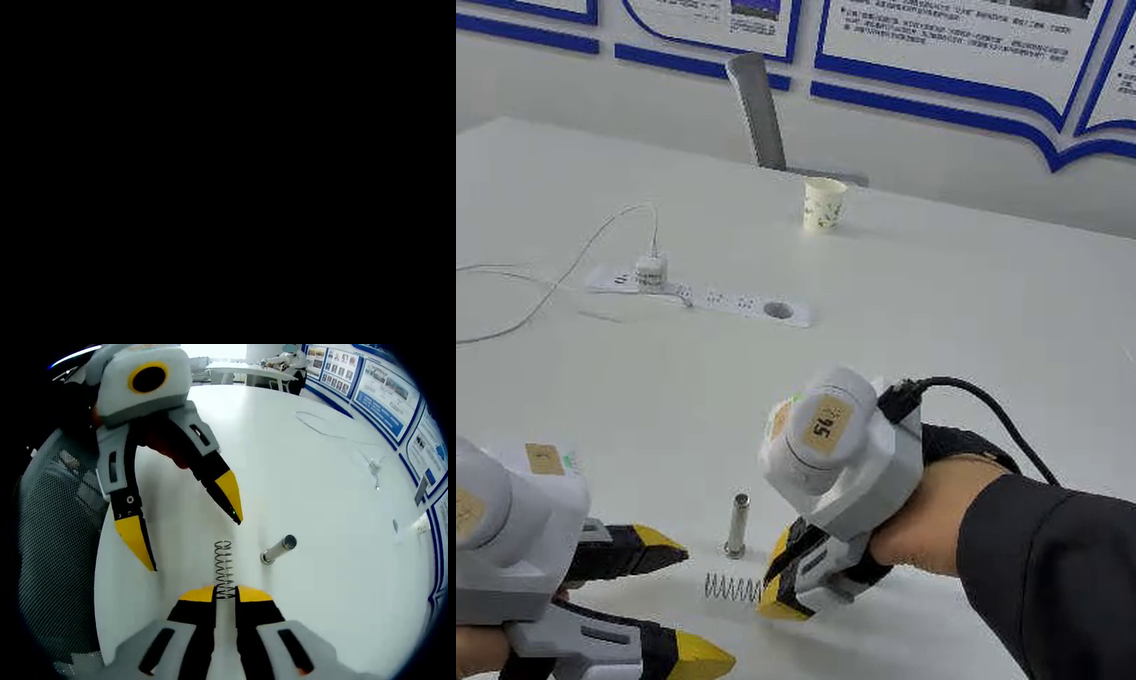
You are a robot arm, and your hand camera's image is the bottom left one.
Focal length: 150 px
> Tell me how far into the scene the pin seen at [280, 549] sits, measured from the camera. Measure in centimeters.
The camera is 10.8 cm from the pin seen at [280, 549].
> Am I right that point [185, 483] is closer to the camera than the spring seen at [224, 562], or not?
No.
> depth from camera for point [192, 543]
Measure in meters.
0.159 m.
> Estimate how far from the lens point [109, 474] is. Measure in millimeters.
About 83 mm.
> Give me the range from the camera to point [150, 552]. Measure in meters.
Roughly 0.103 m.
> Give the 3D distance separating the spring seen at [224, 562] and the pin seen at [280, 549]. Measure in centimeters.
The distance is about 6.6 cm.
